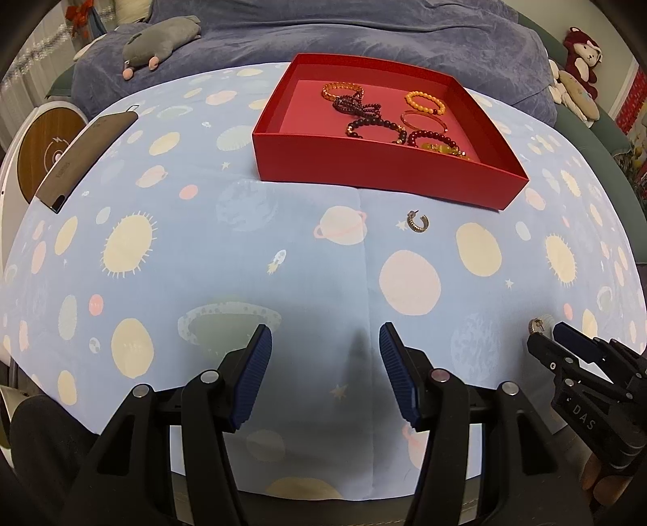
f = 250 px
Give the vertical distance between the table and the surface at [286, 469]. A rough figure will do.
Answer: About 0.00 m.
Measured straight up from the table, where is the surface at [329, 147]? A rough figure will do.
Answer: About 0.04 m.
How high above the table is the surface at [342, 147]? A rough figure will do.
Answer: About 0.04 m.
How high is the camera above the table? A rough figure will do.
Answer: About 0.16 m.
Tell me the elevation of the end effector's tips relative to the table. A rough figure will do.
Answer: About 0.02 m.
